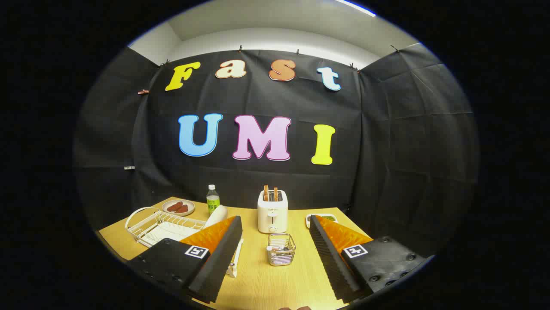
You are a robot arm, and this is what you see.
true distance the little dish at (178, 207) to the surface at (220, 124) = 59.5 cm
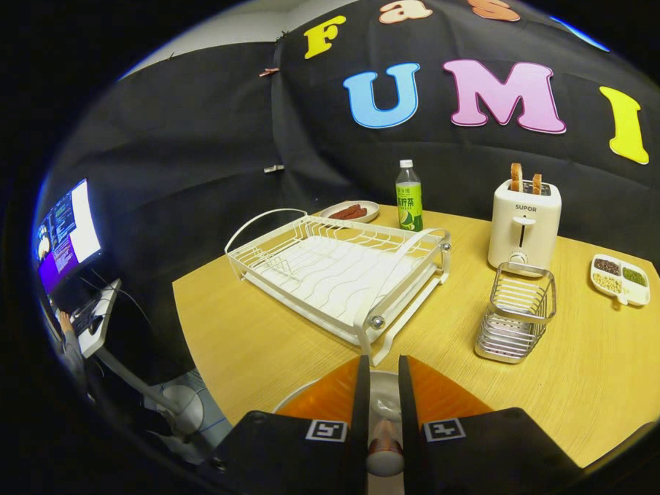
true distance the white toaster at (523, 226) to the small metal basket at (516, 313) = 20.0 cm
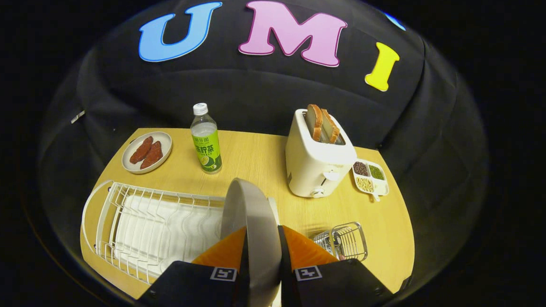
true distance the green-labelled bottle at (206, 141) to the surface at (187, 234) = 23.1 cm
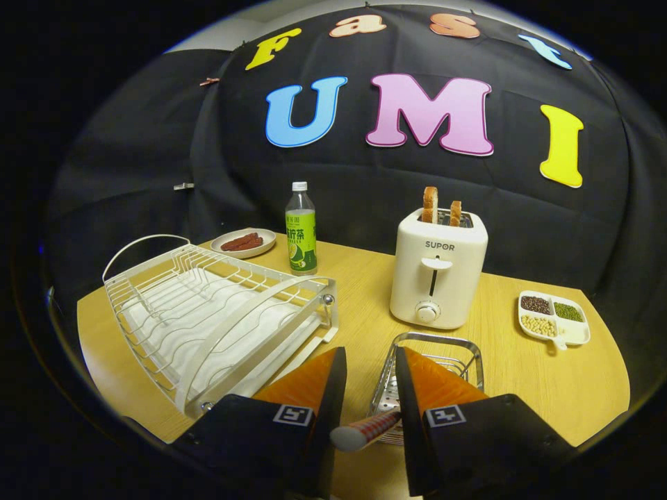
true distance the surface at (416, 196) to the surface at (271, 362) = 54.5 cm
